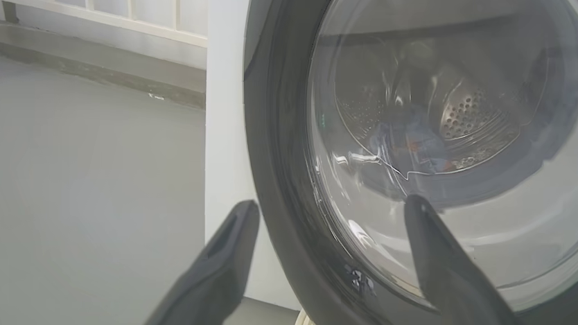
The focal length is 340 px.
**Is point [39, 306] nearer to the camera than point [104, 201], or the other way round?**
point [39, 306]

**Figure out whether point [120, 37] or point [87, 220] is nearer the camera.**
point [87, 220]

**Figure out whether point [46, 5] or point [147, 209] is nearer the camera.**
point [147, 209]

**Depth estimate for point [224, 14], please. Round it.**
~47 cm

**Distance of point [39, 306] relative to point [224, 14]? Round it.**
~52 cm

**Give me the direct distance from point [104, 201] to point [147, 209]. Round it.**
~9 cm

